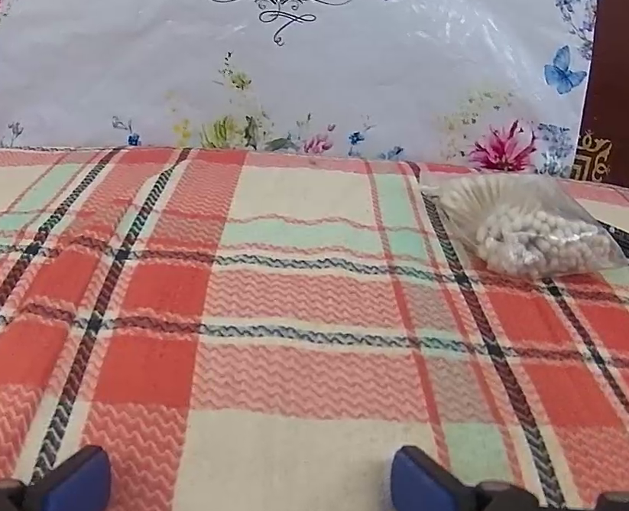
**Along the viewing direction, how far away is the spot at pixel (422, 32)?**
36.9 centimetres or so.

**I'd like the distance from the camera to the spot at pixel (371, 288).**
Roughly 23.2 centimetres from the viewpoint.

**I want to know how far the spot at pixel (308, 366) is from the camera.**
It's about 18.8 centimetres away.

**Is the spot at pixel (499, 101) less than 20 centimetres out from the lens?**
no

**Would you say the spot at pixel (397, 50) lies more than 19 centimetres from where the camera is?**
yes

